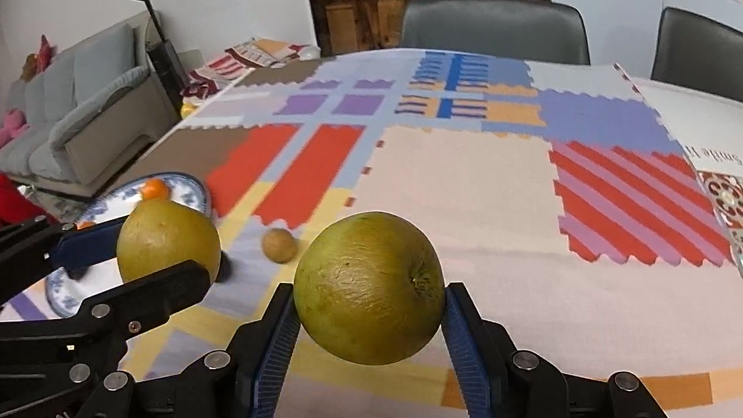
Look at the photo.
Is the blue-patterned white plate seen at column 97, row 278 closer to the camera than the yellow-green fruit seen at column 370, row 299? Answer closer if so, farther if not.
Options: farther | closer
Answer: farther
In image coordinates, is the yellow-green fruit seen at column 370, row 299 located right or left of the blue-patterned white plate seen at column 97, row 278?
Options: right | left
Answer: right
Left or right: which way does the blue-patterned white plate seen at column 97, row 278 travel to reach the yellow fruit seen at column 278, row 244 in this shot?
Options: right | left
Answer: right
